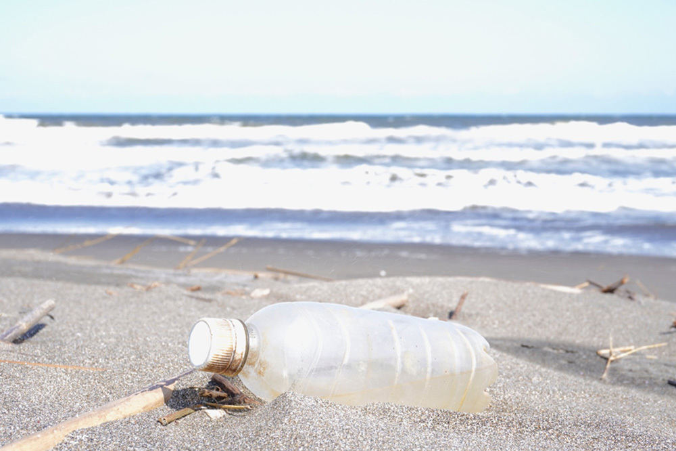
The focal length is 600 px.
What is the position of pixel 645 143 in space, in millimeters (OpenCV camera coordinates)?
(8863, -2369, 17266)

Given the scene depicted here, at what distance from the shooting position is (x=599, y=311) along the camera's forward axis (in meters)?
3.90

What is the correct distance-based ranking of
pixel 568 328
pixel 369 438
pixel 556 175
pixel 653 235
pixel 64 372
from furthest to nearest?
pixel 556 175, pixel 653 235, pixel 568 328, pixel 64 372, pixel 369 438

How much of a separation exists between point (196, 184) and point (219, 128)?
10.4m

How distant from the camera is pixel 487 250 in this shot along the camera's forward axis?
21.3 ft

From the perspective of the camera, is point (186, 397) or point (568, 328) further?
point (568, 328)

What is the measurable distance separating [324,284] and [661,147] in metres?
15.5

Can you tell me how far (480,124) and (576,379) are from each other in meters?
25.3

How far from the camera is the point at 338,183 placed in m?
12.2

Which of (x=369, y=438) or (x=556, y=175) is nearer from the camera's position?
(x=369, y=438)

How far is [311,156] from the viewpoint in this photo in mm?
15500

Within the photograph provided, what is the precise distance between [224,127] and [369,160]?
882 cm

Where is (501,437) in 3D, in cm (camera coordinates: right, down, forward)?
(46, 59, 169)

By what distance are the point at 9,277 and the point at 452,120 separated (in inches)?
1207

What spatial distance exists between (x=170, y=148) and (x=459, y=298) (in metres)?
14.2

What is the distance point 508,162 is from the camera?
14.8m

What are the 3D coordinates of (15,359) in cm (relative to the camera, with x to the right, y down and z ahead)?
(-112, 47, 209)

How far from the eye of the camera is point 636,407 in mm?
2326

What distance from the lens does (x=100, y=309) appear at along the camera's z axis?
10.6 feet

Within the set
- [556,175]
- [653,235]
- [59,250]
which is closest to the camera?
[59,250]

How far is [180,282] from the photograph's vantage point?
461 cm

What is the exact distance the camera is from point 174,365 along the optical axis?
2160mm
